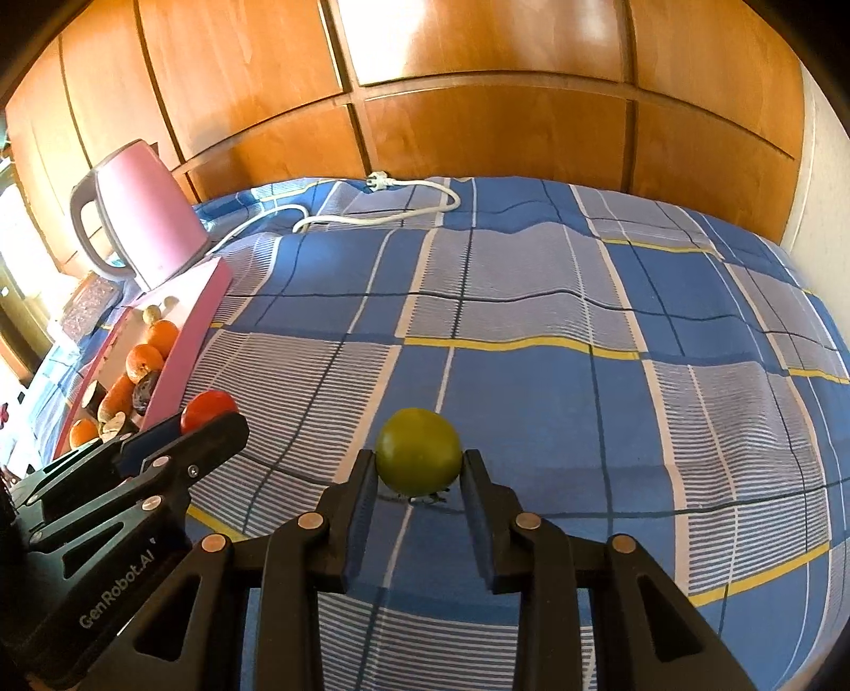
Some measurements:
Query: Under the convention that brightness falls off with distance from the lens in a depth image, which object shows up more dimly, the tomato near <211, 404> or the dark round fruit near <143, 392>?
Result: the dark round fruit
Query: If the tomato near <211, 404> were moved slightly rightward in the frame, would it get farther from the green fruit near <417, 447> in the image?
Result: no
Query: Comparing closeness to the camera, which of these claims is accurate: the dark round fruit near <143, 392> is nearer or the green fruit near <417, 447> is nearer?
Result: the green fruit is nearer
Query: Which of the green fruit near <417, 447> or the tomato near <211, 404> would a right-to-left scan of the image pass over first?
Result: the green fruit
